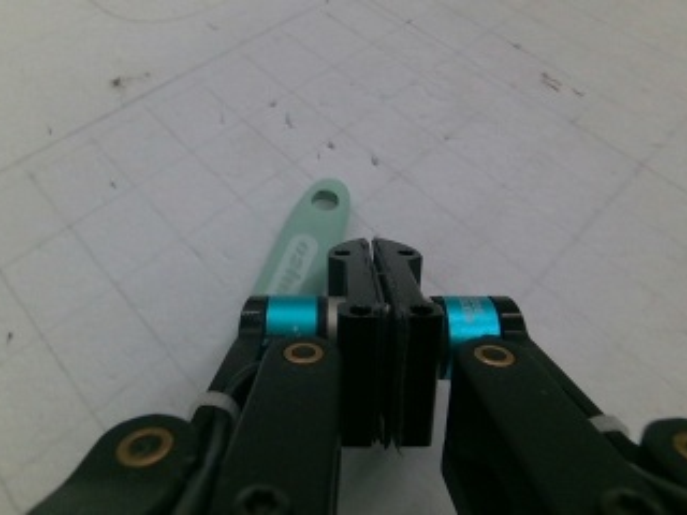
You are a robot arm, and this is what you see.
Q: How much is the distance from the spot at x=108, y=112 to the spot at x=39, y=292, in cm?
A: 6 cm
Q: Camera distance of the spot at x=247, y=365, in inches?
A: 3 in
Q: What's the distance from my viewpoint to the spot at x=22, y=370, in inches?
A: 4 in
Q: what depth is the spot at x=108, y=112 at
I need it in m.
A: 0.14 m
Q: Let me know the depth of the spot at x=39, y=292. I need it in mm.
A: 111 mm
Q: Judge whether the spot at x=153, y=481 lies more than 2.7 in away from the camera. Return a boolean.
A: false
